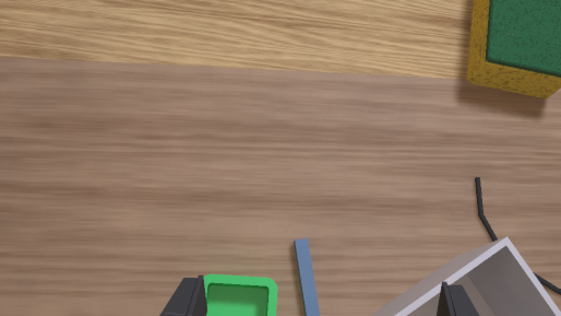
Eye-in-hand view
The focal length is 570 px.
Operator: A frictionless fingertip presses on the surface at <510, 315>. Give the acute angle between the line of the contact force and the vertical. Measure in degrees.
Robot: 90
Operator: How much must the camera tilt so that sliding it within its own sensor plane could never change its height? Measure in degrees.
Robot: 18
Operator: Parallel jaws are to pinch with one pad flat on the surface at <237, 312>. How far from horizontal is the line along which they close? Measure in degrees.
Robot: 90
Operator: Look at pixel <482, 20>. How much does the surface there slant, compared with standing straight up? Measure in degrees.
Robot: 0
